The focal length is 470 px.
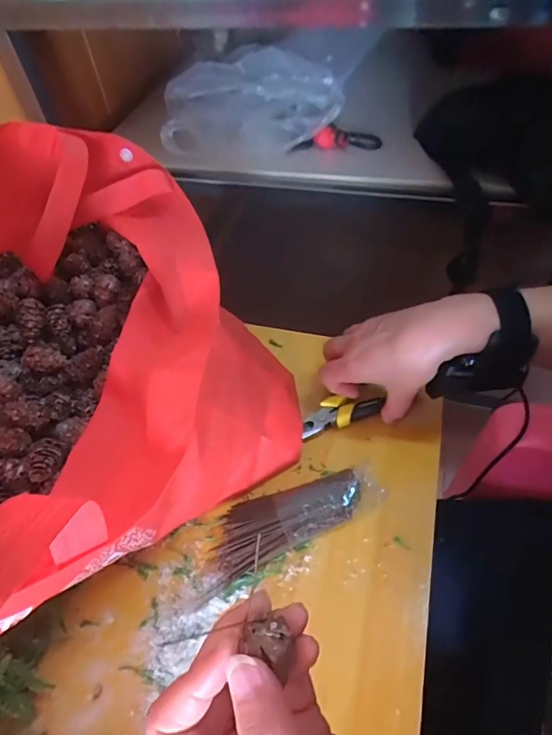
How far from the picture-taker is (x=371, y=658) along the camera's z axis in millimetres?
320

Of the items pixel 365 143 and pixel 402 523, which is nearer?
pixel 402 523

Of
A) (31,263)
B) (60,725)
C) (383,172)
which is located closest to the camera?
(60,725)

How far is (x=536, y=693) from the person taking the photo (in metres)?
0.323

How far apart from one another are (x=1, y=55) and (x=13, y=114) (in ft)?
0.227

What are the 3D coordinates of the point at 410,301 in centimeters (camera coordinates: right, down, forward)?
(21.4, -10.5, 74.4)

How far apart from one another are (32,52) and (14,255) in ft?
1.191

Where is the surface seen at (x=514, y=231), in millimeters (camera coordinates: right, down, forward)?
(304, -173, 594)

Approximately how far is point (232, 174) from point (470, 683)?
60.8 centimetres

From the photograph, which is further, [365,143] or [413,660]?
[365,143]

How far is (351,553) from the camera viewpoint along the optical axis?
36.0cm

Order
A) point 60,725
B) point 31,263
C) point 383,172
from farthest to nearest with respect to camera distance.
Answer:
point 383,172 > point 31,263 > point 60,725

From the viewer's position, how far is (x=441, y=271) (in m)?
0.668

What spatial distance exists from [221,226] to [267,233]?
0.074 meters

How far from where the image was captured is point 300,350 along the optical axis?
0.498 m

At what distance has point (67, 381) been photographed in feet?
1.312

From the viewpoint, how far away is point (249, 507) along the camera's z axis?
1.216 feet

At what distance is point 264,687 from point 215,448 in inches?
7.39

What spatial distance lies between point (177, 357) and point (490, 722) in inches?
13.07

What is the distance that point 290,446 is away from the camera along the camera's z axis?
398 mm

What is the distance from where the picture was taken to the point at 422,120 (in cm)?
70.3

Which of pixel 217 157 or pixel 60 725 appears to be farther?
pixel 217 157

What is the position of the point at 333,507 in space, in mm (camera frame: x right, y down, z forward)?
(45, 109, 363)
